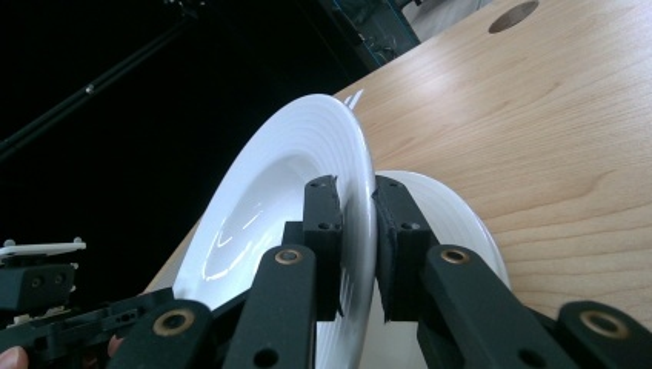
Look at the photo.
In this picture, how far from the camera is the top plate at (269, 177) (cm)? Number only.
20.6
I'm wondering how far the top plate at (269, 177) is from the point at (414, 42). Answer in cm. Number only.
198.9
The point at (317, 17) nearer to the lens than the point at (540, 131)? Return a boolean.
False
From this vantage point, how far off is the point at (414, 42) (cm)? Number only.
193.3
